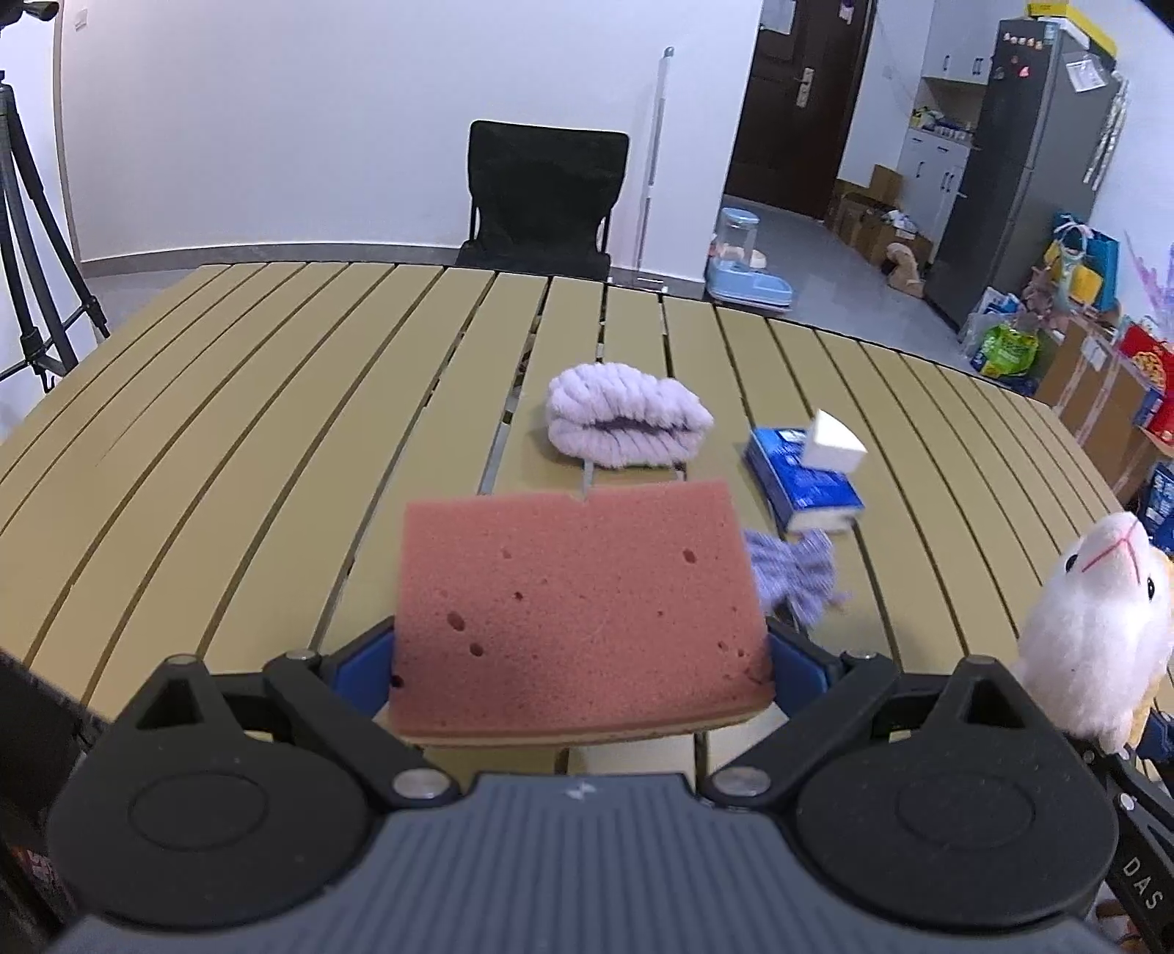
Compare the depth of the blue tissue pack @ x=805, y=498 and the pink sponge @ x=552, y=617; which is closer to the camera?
The pink sponge.
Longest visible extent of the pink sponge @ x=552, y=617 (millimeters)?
93 millimeters.
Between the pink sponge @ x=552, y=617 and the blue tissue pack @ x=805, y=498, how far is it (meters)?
0.23 meters.
